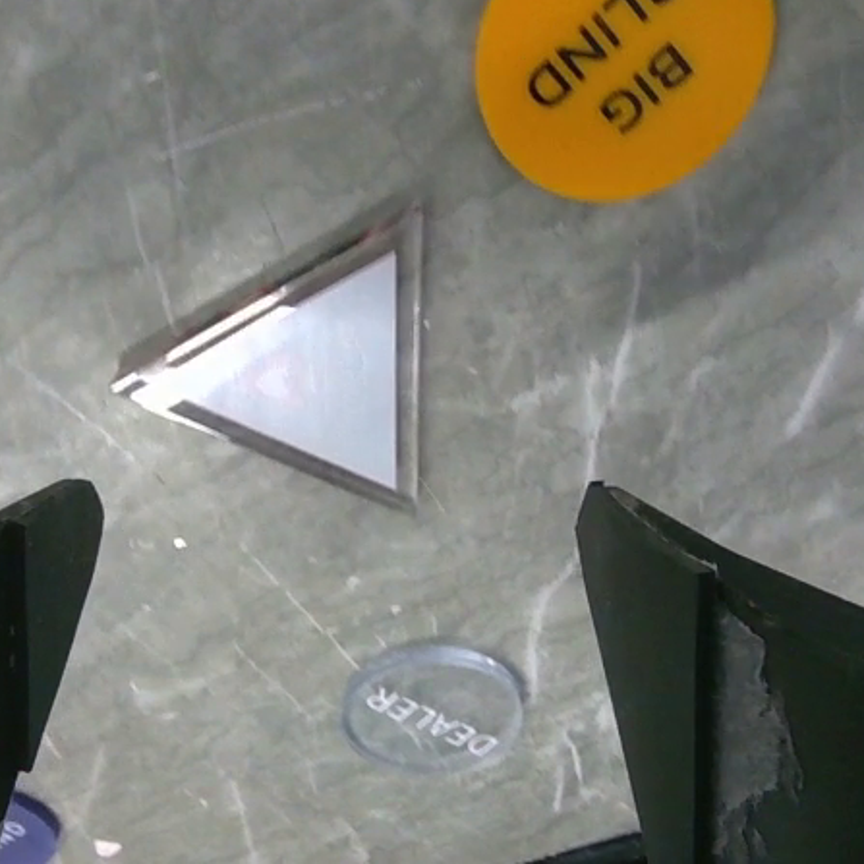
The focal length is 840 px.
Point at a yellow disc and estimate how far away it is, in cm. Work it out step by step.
Pixel: (631, 18)
Endpoints: (476, 68), (766, 68)
Span in the image = 766 - 476 = 290 px
Actual span ~ 4.8 cm
Depth = focal length * actual span / span in the image = 840 * 4.8 / 290 = 13.9 cm
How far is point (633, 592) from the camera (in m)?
0.119
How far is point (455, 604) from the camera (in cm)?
21.3
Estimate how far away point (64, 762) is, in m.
0.247
